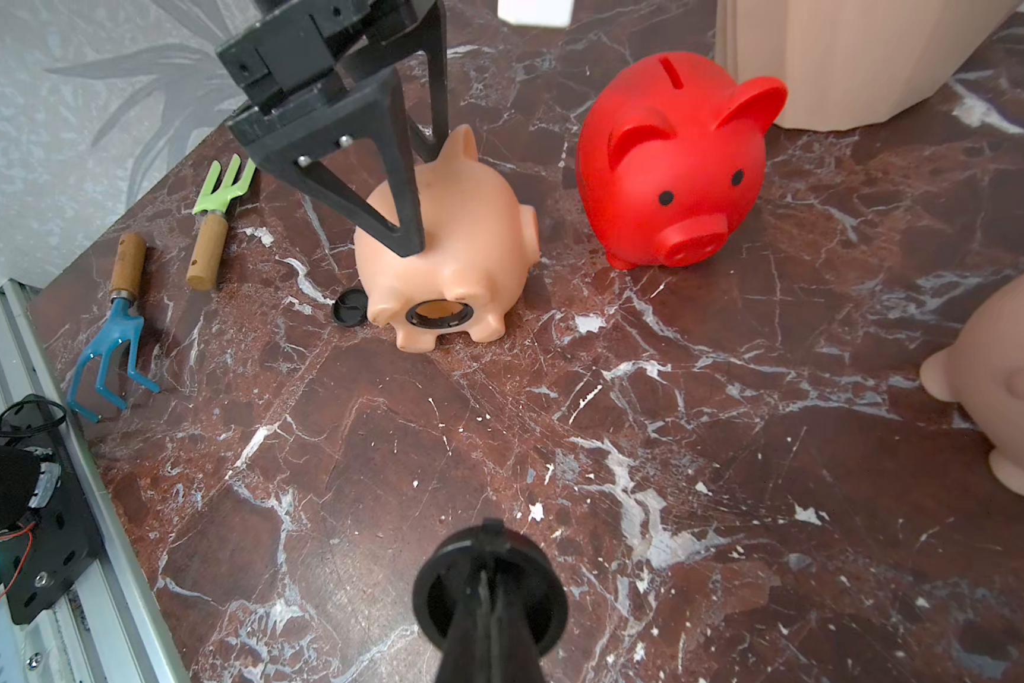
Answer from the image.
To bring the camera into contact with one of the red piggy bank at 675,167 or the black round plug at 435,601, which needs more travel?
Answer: The red piggy bank.
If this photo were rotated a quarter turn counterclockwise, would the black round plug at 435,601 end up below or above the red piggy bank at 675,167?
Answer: Below.
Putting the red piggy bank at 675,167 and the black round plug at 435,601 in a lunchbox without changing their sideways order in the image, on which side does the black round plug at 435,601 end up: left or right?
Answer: Left.
